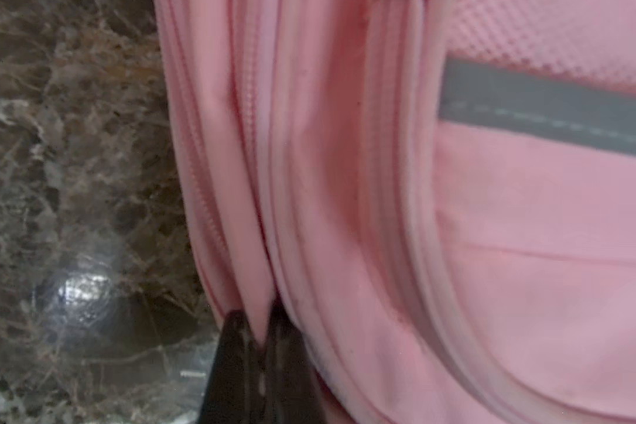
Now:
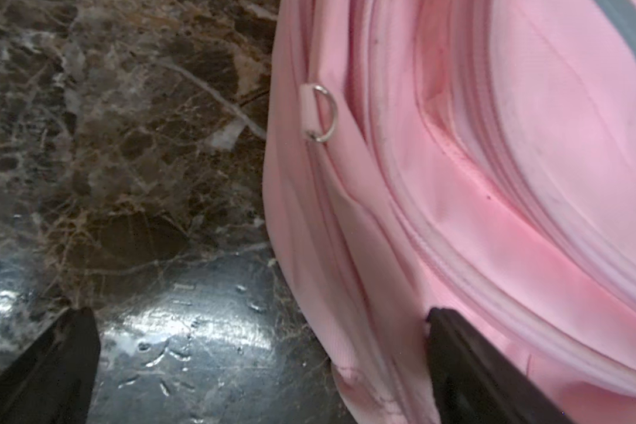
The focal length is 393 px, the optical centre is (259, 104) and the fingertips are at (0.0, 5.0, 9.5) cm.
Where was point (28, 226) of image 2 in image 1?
[17, 315]
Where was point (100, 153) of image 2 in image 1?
[88, 229]
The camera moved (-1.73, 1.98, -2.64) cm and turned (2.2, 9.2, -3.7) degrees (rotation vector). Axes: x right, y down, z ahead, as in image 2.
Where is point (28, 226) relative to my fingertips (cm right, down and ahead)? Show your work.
Same point in image 1: (17, 315)
Lens distortion: small
With the camera's turn undone = (17, 315) rotated by (-2.2, -9.2, 3.7) degrees = (-104, 343)
Shift in x = -104 − 28 = -132 px
Pixels from centre = -104 − 259 = -363 px
Depth = (focal length × move right − pixels from centre × move ahead) / shift = (393 × (-1.73) − (-363) × (-2.64)) / (-132) = (-679.89 − 958.32) / (-132) = -1638.21 / (-132) = 12.4 cm
Right of the camera ≈ -7.3 cm
Down from the camera ≈ 3.6 cm
From the fingertips = (right, down, depth) − fingertips = (-7.3, 3.6, 12.4) − (0.0, 5.0, 9.5) = (-7.3, -1.4, 2.9) cm
Is that point where the fingertips would close? no
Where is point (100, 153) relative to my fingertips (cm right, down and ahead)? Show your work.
Same point in image 1: (88, 229)
Lens distortion: small
With the camera's turn undone = (88, 229) rotated by (-2.2, -9.2, 3.7) degrees = (-6, 244)
Shift in x = -6 − 100 = -106 px
Pixels from centre = -6 − 259 = -265 px
Depth = (focal length × move right − pixels from centre × move ahead) / shift = (393 × (-1.73) − (-265) × (-2.64)) / (-106) = (-679.89 − 699.6) / (-106) = -1379.49 / (-106) = 13.0 cm
Right of the camera = (x − centre x) × depth / focal length = (100 − 259) × 13.0 / 393 = -5.3 cm
Down from the camera = (y − centre y) × depth / focal length = (153 − 104) × 13.0 / 393 = 1.6 cm
From the fingertips = (right, down, depth) − fingertips = (-5.3, 1.6, 13.0) − (0.0, 5.0, 9.5) = (-5.3, -3.4, 3.5) cm
Is that point where the fingertips would close? no
